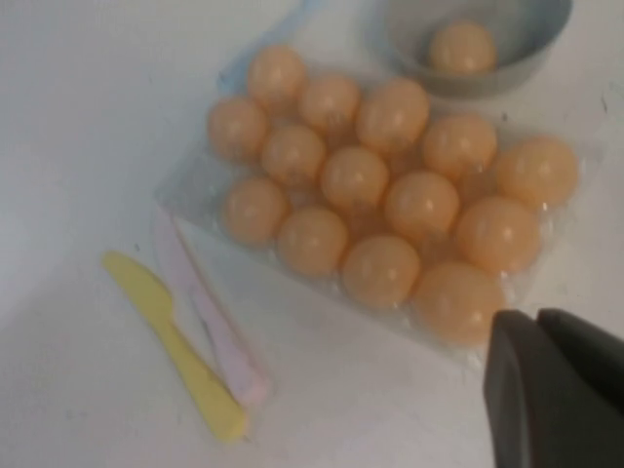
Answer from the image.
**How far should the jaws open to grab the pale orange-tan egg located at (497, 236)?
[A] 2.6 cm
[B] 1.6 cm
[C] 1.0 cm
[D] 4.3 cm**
D

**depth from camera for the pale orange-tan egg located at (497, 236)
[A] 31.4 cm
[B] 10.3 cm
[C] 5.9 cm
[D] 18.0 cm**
A

